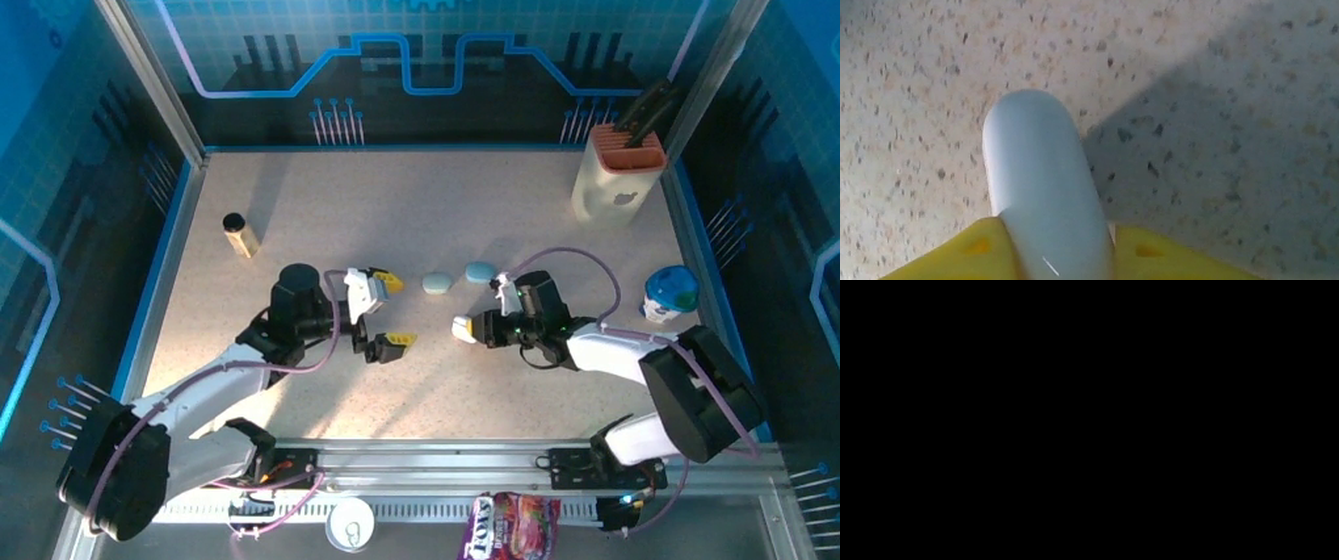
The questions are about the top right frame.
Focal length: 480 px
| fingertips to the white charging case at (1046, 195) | 14 mm |
